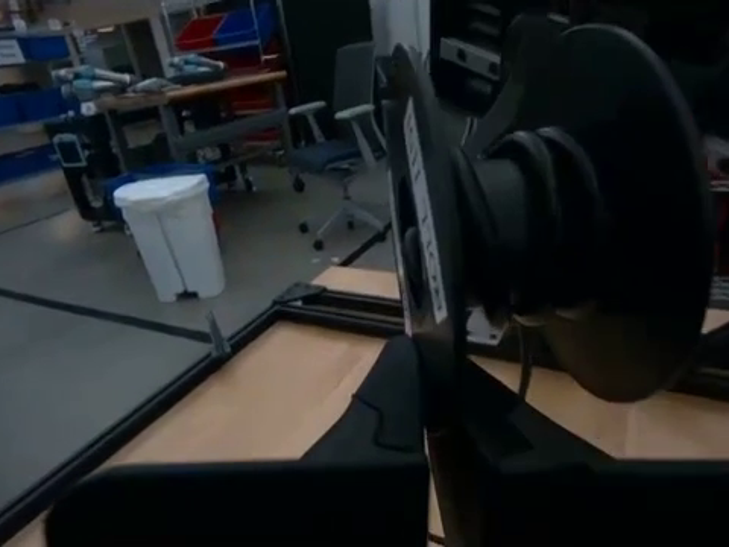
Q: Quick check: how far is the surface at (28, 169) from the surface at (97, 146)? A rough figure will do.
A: 163 centimetres
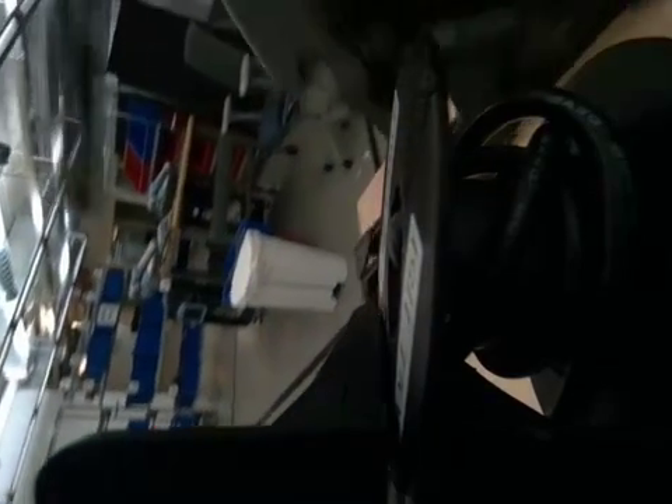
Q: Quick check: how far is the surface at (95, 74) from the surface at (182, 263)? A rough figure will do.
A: 255 centimetres
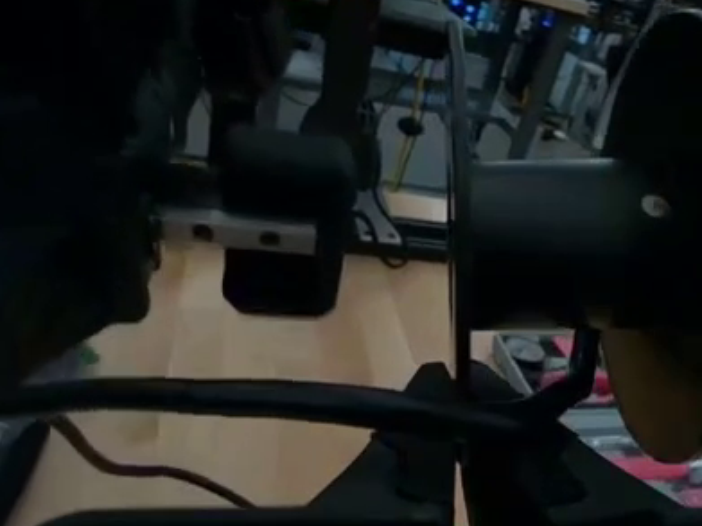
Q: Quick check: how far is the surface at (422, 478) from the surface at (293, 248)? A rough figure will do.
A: 13 centimetres
